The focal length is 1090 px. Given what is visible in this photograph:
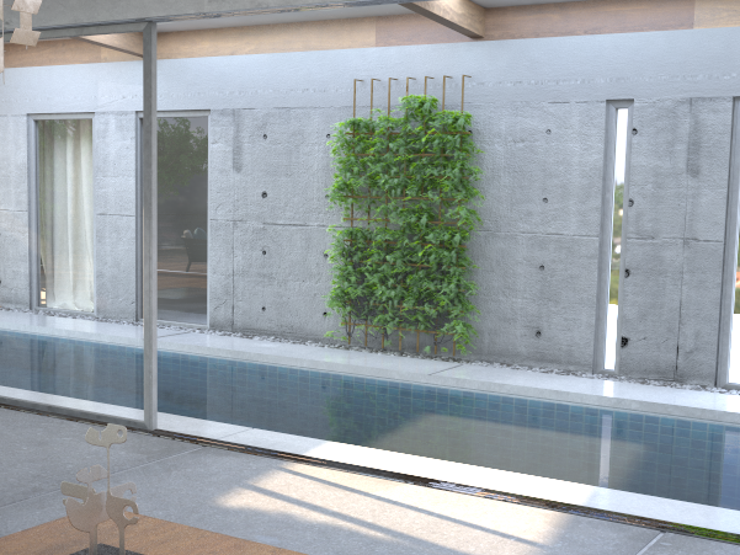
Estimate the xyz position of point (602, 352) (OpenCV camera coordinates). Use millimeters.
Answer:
(2131, 691, 10058)

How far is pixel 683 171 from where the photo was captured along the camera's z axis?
9.56 metres

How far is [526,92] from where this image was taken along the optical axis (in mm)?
10258

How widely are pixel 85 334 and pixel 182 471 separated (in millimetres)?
1743

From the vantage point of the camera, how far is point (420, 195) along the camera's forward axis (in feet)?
34.9

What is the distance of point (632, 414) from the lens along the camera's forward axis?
28.5 ft

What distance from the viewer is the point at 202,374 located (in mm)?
9959

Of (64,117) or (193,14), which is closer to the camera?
(193,14)

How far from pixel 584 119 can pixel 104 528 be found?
22.7 feet

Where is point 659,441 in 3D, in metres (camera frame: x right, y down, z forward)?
(2.05, 1.16, 7.77)

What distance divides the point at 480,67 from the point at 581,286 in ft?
7.52

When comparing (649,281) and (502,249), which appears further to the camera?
(502,249)

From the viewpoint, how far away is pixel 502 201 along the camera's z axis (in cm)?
1044

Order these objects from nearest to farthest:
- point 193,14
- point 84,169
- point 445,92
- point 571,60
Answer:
point 193,14, point 84,169, point 571,60, point 445,92

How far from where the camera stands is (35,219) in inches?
309

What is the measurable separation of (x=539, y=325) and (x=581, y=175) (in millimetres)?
1447

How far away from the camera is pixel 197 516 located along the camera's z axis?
218 inches

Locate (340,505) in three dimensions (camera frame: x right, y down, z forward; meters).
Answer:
(-0.16, 1.22, 5.80)

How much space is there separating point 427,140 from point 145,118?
13.0 feet

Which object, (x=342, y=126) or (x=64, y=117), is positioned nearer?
(x=64, y=117)

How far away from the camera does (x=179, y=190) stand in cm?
1258

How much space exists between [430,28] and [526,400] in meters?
3.93

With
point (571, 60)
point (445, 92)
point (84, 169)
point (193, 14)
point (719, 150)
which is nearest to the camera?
point (193, 14)
